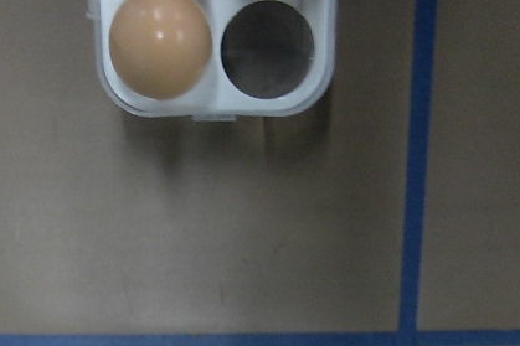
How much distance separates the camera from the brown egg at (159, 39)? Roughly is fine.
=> The brown egg at (159, 39) sits 23 centimetres from the camera.
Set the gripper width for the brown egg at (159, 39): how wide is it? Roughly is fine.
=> Width-wise, the brown egg at (159, 39) comes in at 4 centimetres.
